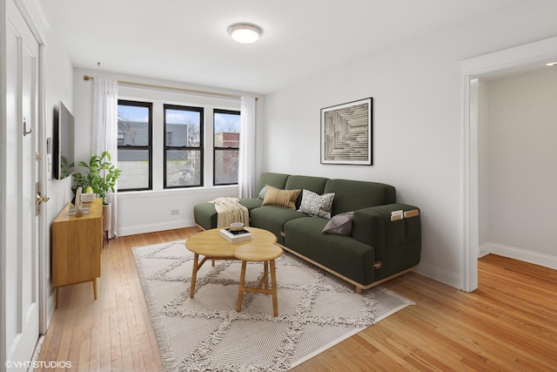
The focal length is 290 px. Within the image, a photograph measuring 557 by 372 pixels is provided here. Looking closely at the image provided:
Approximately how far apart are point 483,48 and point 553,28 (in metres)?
0.46

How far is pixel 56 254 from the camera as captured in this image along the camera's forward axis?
90.9 inches

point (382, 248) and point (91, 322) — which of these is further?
point (382, 248)

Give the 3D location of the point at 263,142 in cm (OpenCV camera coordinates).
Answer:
(-31, -89, 587)

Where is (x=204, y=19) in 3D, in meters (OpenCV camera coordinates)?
(-0.69, -1.55, 2.67)

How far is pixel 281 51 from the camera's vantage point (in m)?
3.46

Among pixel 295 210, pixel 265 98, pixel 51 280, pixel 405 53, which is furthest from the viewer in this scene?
pixel 265 98

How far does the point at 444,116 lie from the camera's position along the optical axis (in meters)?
2.82

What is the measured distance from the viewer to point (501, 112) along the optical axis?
3588 millimetres

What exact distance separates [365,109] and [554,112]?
6.63ft

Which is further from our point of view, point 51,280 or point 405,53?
point 405,53

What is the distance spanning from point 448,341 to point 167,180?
4.52 m

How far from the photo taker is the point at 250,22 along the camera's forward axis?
273cm

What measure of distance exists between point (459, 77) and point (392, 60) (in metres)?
0.82

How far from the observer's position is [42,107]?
79.6 inches

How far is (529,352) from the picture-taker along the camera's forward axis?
185 cm

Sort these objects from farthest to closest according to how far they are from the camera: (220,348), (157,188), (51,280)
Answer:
(157,188) → (51,280) → (220,348)

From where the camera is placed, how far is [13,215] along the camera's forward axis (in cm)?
149

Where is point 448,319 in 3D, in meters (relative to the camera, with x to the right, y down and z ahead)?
(1.32, 1.03, 2.22)

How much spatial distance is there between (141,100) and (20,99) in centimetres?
330

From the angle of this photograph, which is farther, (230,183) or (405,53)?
(230,183)

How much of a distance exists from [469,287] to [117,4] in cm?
402

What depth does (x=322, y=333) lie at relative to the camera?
204 cm
